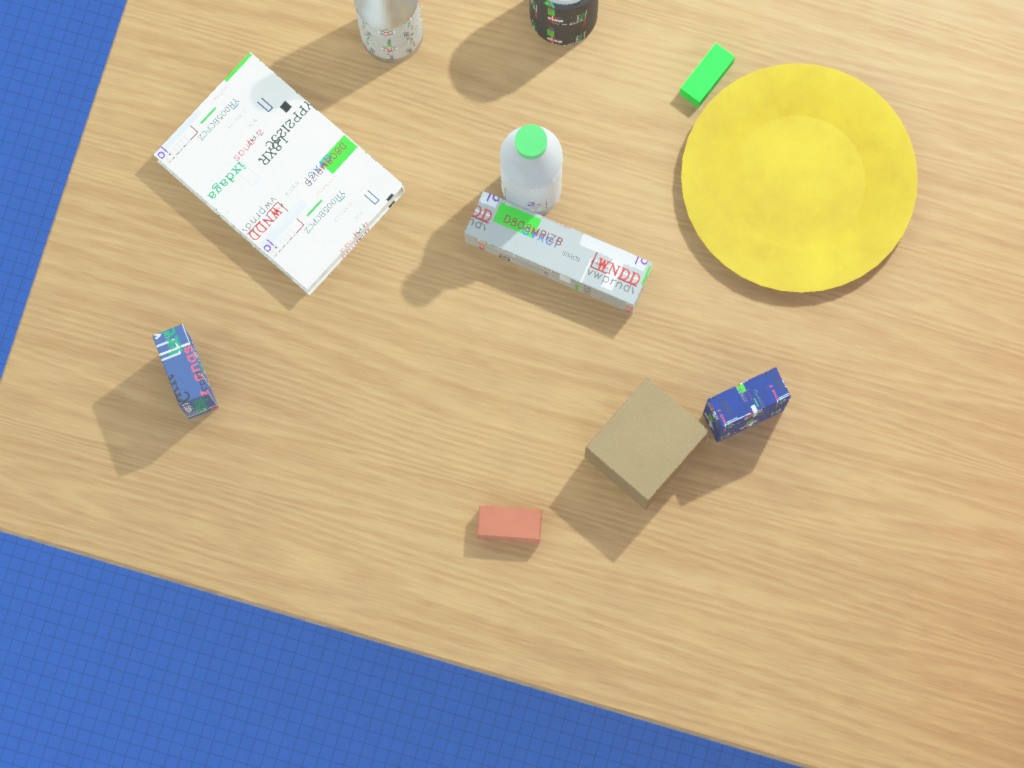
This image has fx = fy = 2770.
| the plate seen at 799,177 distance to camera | 2.70 m |
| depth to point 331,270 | 2.69 m |
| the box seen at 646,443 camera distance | 2.59 m |
